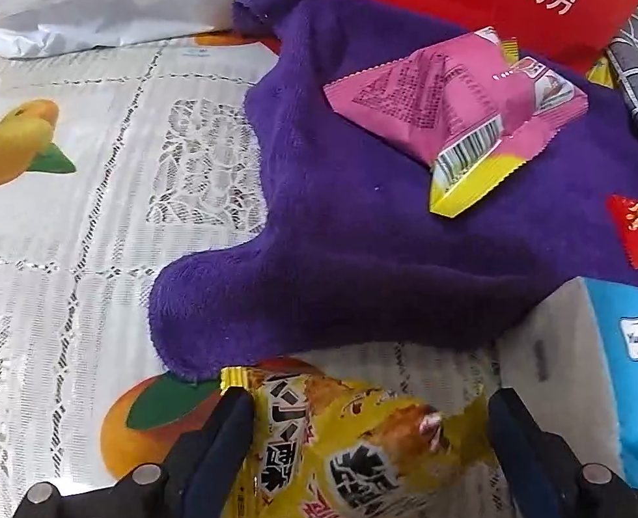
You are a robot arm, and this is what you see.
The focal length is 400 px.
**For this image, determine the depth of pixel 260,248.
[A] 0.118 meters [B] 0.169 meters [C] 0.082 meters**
[A] 0.118 meters

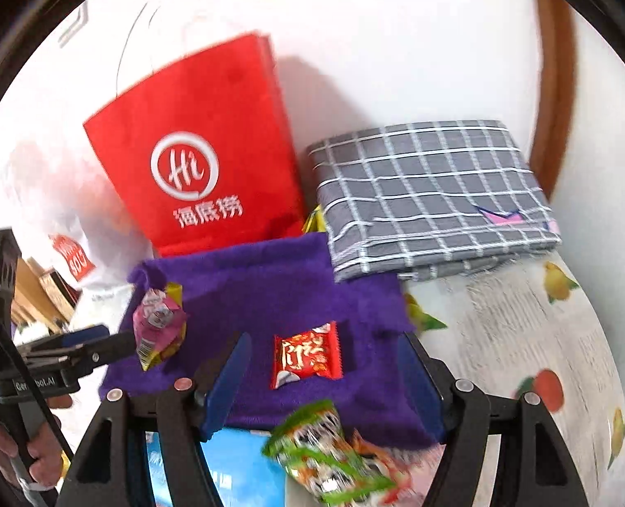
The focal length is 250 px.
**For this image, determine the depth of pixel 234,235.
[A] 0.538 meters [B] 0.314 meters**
[B] 0.314 meters

